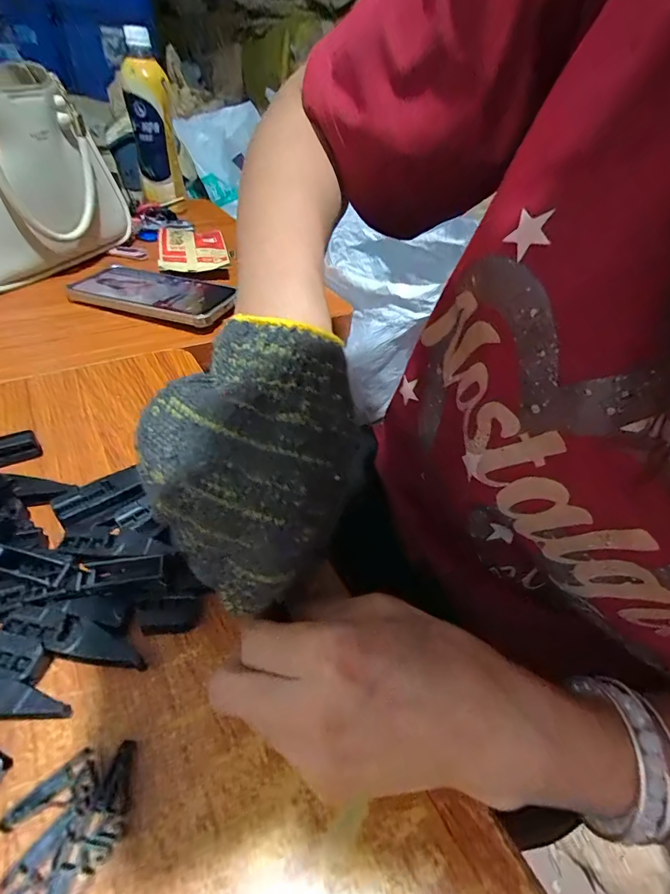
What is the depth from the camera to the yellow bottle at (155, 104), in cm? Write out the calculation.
Edge pixels: (131, 25), (168, 206)
True size parallel to the image plane ≈ 28.4 cm
Apparent size = √((168 − 131)² + (206 − 25)²) = 185 px
Focal length ≈ 410 px
Depth = focal length × true size ÷ apparent size = 410 × 28.4 ÷ 185 = 62.9 cm
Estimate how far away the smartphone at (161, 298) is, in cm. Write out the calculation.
Edge pixels: (79, 281), (231, 310)
True size parallel to the image plane ≈ 16.6 cm
Apparent size = √((231 − 79)² + (310 − 281)²) = 155 px
Depth = focal length × true size ÷ apparent size = 410 × 16.6 ÷ 155 = 43.9 cm
